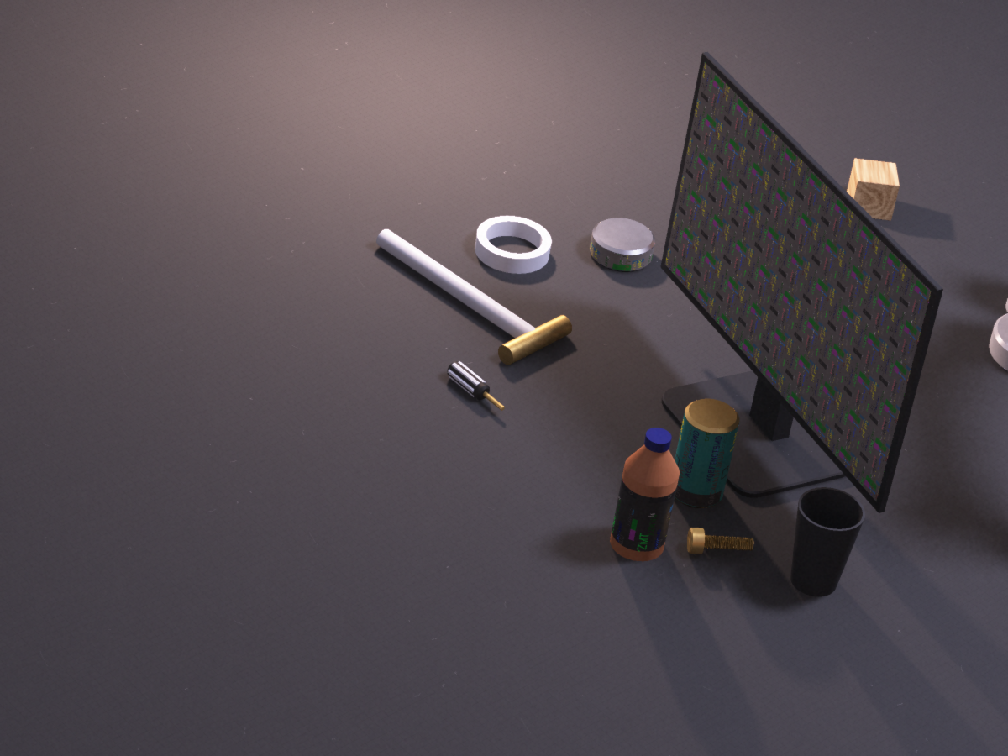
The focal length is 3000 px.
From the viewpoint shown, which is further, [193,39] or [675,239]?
[193,39]

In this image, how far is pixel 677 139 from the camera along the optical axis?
4.281 m

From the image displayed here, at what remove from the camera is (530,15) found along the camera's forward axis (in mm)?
4511

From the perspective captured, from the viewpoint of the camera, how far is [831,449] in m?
3.580

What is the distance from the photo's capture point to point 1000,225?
4208 millimetres

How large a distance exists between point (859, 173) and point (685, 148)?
1.581 ft

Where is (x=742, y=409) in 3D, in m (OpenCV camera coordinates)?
(0.300, 0.040, 3.764)

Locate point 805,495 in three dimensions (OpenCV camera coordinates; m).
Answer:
(0.349, 0.136, 3.476)

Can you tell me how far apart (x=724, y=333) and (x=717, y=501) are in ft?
0.819

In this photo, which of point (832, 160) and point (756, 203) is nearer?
point (756, 203)

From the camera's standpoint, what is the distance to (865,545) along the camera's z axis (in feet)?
11.788

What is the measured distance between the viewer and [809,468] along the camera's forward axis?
3.684 m

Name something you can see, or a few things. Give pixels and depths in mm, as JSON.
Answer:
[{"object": "cube", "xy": [874, 186], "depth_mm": 4147}, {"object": "cup", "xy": [824, 538], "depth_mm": 3440}]

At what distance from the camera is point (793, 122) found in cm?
436.0

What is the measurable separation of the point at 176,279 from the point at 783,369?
2.609ft

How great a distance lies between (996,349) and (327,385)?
2.927 ft

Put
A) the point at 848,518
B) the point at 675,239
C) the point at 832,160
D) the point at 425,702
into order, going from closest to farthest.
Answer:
the point at 425,702 → the point at 848,518 → the point at 675,239 → the point at 832,160

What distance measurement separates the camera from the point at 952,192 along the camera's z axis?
4261mm
